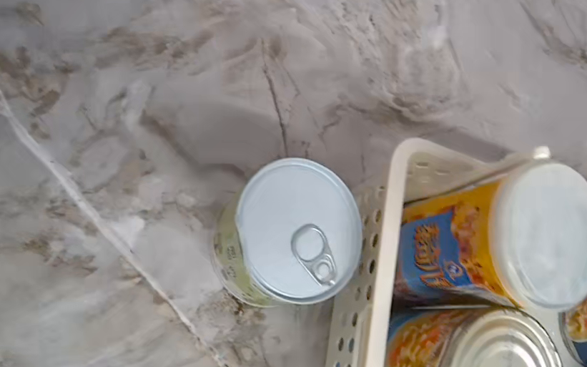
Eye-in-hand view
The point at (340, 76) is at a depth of 366 millimetres.
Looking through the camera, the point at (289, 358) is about 303 millimetres away.
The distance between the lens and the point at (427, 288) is 263 millimetres.
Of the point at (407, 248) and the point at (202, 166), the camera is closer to the point at (407, 248).
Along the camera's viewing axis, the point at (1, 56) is 284 millimetres out.
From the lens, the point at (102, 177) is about 287 millimetres away.
